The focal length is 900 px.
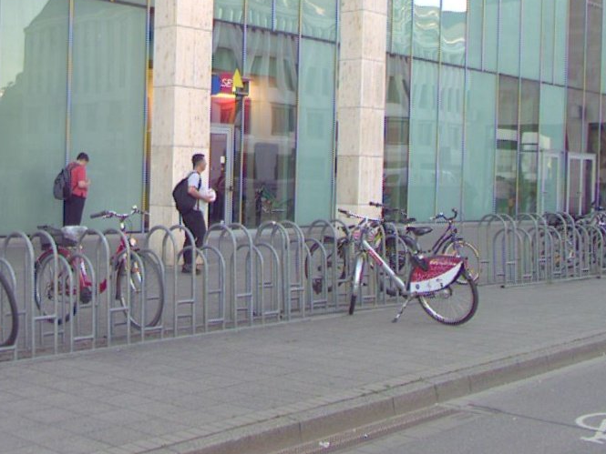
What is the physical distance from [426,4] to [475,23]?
2.68 metres

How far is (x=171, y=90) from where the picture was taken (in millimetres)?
13996

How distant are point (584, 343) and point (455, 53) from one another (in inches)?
777

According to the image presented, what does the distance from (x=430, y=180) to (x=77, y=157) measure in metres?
13.2

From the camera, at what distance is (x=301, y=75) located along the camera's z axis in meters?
21.8

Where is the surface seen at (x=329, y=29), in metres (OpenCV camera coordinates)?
(0.56, -4.64, 22.64)

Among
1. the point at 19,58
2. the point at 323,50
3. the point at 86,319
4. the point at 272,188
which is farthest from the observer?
the point at 272,188

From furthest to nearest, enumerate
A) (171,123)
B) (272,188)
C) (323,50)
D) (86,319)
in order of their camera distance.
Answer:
(272,188) > (323,50) > (171,123) > (86,319)

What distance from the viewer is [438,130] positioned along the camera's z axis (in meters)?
26.8

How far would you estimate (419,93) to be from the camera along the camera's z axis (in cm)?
2607

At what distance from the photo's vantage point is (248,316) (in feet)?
31.0

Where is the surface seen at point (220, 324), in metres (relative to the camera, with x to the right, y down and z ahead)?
(-0.83, 0.91, 8.96)

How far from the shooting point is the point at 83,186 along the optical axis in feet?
51.5

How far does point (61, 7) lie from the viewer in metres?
16.0

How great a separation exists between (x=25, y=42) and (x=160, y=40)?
3038 mm

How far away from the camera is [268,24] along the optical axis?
20842 millimetres

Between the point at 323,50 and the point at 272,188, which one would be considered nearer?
the point at 323,50

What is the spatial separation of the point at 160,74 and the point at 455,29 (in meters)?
15.1

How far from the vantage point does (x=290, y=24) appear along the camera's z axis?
21.4 m

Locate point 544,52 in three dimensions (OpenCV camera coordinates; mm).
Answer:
(7606, -5578, 32087)

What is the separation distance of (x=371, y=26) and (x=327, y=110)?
4864 mm

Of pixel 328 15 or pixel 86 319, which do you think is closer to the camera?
pixel 86 319
